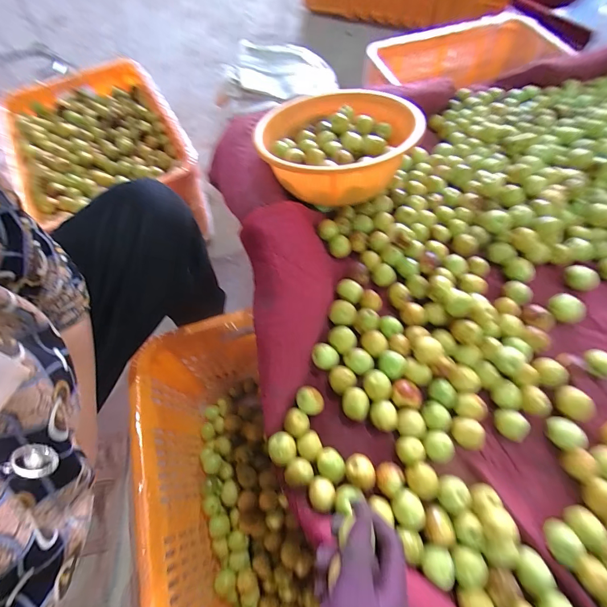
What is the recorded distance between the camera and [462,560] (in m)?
0.35

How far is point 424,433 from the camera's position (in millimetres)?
408

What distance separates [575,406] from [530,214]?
11.37 inches

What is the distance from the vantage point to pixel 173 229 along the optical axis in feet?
1.46

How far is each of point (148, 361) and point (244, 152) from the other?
401 millimetres

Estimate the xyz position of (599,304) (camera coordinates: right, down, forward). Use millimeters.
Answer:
(451, 2, 505)

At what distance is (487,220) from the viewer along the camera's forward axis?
53.0cm

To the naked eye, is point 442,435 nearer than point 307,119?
Yes

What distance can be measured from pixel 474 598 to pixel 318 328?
1.095ft

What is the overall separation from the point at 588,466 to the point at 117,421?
0.81 metres

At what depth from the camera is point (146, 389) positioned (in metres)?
0.54

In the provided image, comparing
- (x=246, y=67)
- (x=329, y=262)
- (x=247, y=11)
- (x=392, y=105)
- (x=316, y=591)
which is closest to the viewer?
(x=316, y=591)

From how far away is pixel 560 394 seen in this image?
1.408 feet

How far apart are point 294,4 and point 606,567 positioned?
2257mm

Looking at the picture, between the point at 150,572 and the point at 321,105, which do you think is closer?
the point at 150,572

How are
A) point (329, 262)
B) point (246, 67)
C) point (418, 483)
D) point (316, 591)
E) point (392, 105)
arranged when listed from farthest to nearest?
point (246, 67) > point (392, 105) > point (329, 262) > point (418, 483) > point (316, 591)

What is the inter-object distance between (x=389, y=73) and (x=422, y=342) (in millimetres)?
939

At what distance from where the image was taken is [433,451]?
1.303 ft

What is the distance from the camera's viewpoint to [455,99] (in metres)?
0.73

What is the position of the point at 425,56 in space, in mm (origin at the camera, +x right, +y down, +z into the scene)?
(368, -750, 1007)

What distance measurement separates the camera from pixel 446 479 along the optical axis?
381 millimetres

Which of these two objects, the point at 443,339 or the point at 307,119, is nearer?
the point at 443,339

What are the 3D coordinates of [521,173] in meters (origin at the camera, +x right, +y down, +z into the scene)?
(0.371, -0.221, 0.564)
